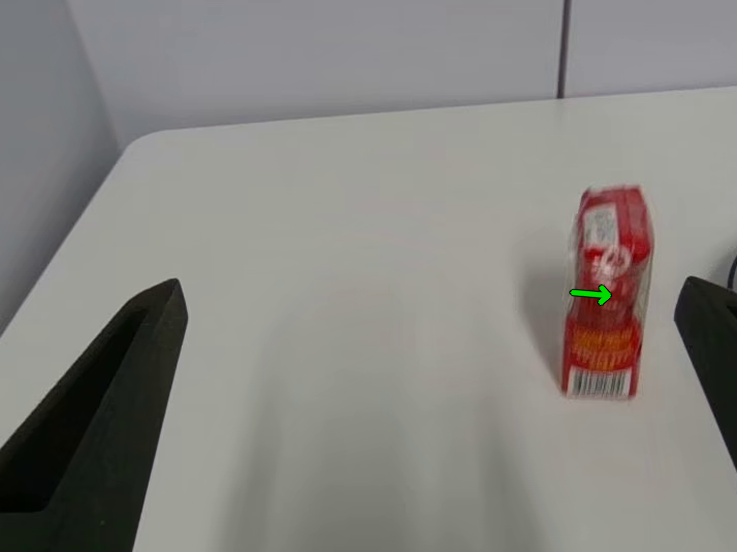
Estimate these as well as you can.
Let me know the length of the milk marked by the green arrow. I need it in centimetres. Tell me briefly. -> Around 9.6 centimeters long.
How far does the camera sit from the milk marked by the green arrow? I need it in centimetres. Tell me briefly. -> Depth: 27.0 centimeters.
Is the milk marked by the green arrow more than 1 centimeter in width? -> Yes.
